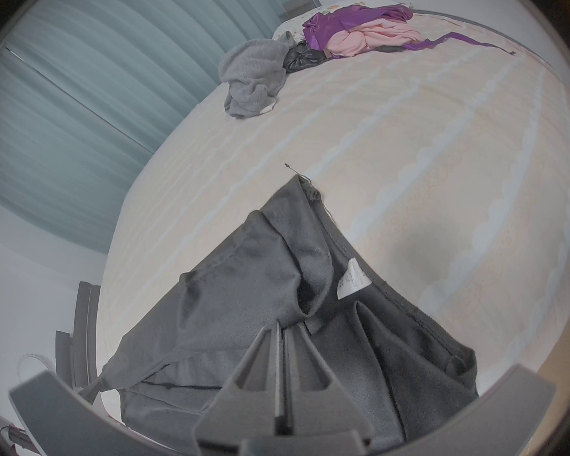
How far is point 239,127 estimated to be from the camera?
0.310 m

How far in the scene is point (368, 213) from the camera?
13.0cm

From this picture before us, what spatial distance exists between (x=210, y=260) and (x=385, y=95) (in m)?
0.295

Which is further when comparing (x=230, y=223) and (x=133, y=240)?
(x=133, y=240)

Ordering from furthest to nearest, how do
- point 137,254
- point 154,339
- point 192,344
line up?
1. point 137,254
2. point 154,339
3. point 192,344

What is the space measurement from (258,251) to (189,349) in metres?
0.132

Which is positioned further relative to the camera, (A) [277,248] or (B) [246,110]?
(B) [246,110]

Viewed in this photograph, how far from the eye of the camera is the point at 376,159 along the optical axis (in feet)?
0.472

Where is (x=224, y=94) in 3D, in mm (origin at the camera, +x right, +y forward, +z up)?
(-244, 574, 555)

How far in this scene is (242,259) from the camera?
153 millimetres

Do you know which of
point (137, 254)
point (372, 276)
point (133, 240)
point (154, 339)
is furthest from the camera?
point (133, 240)

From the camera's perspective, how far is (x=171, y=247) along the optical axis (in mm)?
257

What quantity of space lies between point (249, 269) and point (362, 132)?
184 millimetres

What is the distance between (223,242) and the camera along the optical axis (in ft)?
0.571

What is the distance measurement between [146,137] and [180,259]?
1.504 meters

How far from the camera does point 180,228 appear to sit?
0.264m

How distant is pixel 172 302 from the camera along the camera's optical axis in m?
0.177

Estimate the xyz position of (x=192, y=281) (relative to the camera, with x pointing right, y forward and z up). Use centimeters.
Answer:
(-10.2, 16.7, -5.9)

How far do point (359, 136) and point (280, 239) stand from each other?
5.44 inches

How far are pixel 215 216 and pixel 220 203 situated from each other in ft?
0.067

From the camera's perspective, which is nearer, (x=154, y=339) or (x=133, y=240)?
(x=154, y=339)

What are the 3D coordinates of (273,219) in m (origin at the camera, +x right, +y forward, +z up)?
(-0.010, 0.150, 0.007)

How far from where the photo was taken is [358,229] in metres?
0.129
